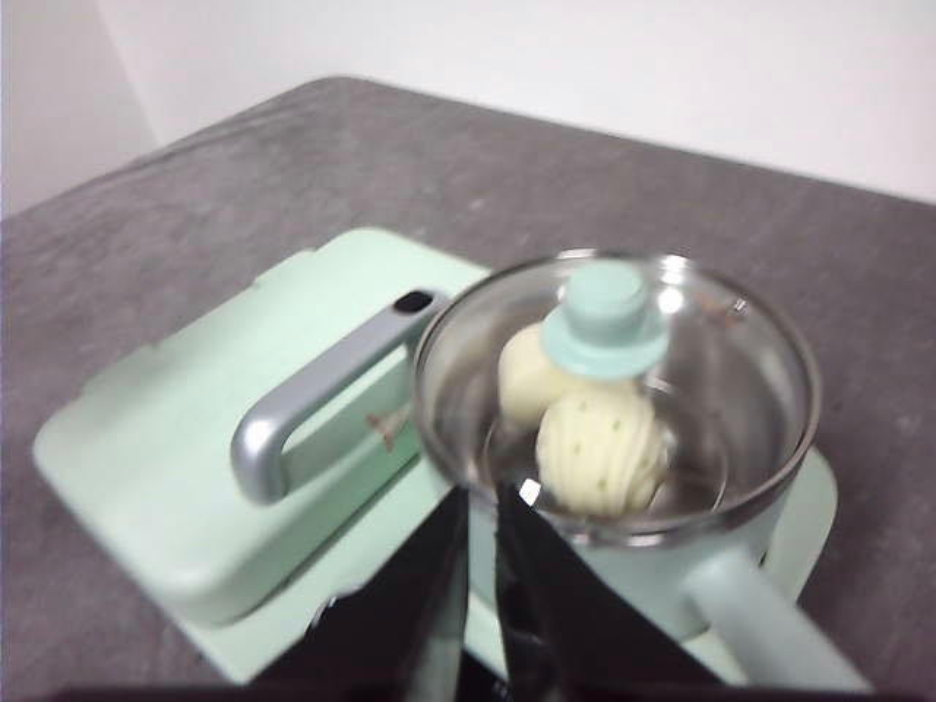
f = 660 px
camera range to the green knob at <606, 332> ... 24.0 cm
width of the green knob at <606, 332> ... 4.3 cm
